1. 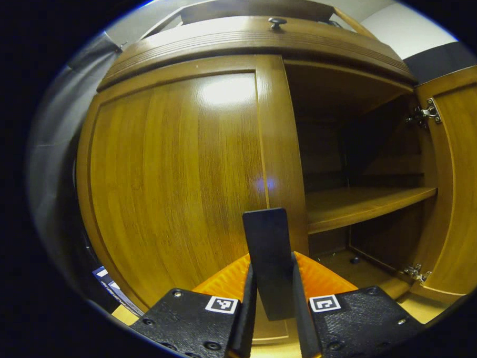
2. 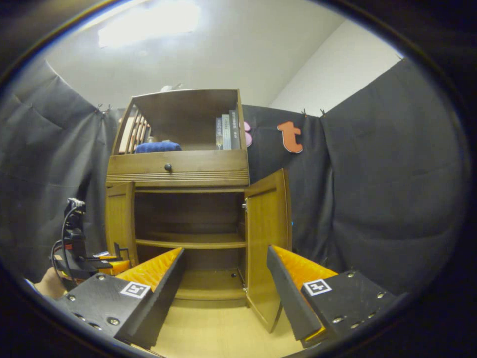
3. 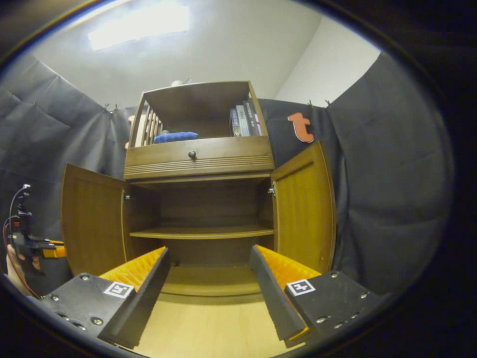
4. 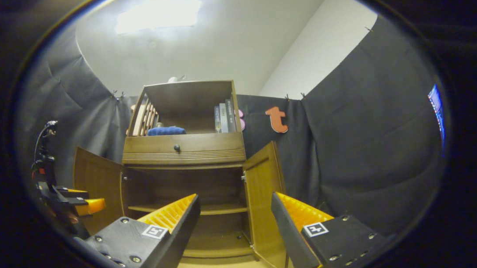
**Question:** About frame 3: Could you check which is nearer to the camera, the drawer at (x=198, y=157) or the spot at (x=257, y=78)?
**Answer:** The drawer at (x=198, y=157).

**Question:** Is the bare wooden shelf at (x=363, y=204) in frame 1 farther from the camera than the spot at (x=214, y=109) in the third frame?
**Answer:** No.

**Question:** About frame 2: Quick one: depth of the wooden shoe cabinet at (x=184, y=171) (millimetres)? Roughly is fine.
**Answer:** 536 millimetres.

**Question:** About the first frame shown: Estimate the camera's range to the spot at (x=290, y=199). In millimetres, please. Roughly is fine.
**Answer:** 129 millimetres.

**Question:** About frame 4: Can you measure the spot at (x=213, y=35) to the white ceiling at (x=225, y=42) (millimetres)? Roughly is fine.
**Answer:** 237 millimetres.

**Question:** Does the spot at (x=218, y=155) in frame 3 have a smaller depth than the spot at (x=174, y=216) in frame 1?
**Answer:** No.

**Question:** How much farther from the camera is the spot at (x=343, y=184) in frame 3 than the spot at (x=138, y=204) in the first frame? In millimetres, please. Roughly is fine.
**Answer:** 840 millimetres.

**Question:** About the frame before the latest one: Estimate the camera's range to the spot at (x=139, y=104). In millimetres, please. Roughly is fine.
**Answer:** 614 millimetres.

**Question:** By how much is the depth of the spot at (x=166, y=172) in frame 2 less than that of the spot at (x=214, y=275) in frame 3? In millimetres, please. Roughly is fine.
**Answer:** 173 millimetres.

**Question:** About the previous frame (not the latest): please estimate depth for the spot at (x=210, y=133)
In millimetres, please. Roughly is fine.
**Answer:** 990 millimetres.

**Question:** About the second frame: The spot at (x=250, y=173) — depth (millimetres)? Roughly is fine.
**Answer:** 1014 millimetres.

